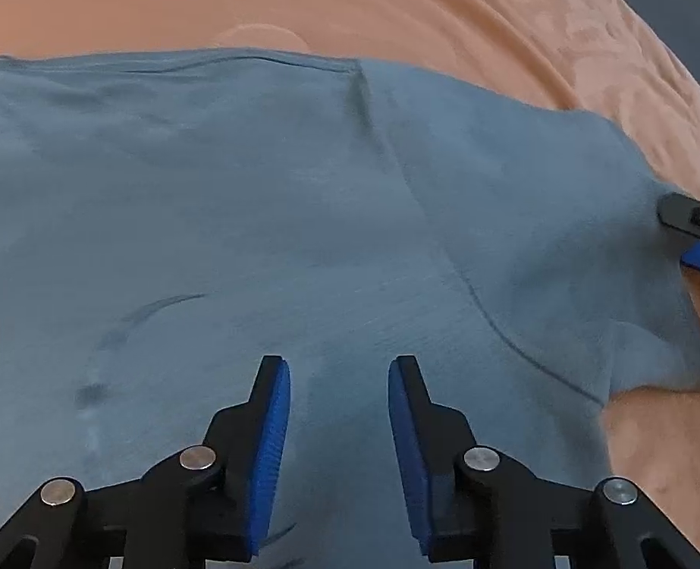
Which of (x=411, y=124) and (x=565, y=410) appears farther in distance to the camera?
(x=411, y=124)

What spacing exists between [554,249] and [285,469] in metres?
0.147

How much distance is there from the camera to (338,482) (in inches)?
5.44

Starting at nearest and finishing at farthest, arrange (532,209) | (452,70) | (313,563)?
(313,563) → (532,209) → (452,70)

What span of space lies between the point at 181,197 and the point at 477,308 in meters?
0.122

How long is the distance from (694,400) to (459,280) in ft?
0.537

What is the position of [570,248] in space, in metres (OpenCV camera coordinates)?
(0.103, -0.015, 0.200)

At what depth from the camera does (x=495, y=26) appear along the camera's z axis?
0.276 meters

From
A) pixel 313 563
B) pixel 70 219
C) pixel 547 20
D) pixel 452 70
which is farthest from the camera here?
pixel 547 20

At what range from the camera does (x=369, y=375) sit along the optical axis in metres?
0.155

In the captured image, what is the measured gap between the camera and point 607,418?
0.600 ft

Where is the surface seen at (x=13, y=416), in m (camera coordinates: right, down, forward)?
(-0.111, 0.047, 0.122)

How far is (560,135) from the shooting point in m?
0.235

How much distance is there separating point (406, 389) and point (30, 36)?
0.259 m

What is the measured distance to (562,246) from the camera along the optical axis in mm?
199

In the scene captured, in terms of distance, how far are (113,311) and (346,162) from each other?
0.109 meters

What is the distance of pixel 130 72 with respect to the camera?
18.3 cm

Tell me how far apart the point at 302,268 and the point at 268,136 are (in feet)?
0.203

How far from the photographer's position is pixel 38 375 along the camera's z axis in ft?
0.425

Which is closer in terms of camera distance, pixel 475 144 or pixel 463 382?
pixel 463 382

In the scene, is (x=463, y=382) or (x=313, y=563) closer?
(x=313, y=563)

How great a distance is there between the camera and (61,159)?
0.160m

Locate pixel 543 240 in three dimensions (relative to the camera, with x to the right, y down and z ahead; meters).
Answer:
(0.087, -0.018, 0.196)
